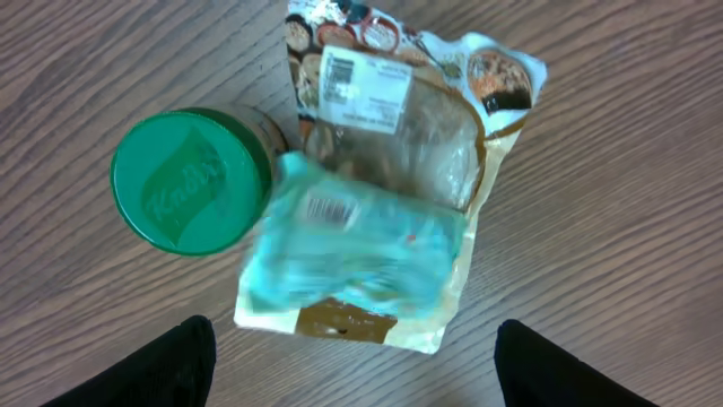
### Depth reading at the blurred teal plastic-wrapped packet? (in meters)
0.187

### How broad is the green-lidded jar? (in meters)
0.068

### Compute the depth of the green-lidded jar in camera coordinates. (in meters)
0.159

